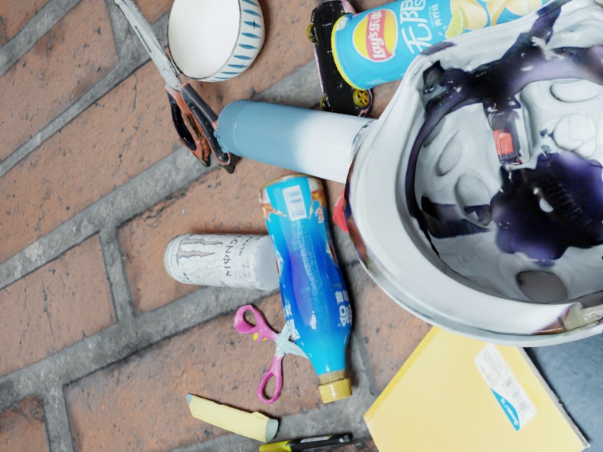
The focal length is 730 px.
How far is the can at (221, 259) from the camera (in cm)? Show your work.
Edge pixels: (163, 259), (277, 263)
Real size parallel to the image plane: about 12.4 cm
Size in the image = sqrt((277 - 163)^2 + (263 - 259)^2) = 114 px
Depth = focal length * real size / size in the image = 730 * 12.4 / 114 = 79.4 cm
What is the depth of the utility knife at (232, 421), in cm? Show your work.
Edge pixels: (186, 400), (277, 431)
Real size parallel to the image plane: about 10.7 cm
Size in the image = sqrt((277 - 186)^2 + (431 - 400)^2) = 96 px
Depth = focal length * real size / size in the image = 730 * 10.7 / 96 = 81.4 cm
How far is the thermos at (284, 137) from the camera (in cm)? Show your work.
Edge pixels: (218, 117), (354, 150)
Real size parallel to the image plane: about 13.6 cm
Size in the image = sqrt((354 - 218)^2 + (150 - 117)^2) = 140 px
Depth = focal length * real size / size in the image = 730 * 13.6 / 140 = 70.9 cm
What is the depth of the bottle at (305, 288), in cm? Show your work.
Edge pixels: (288, 175), (336, 401)
Real size parallel to the image plane: about 22.5 cm
Size in the image = sqrt((336 - 288)^2 + (401 - 175)^2) = 231 px
Depth = focal length * real size / size in the image = 730 * 22.5 / 231 = 71.1 cm
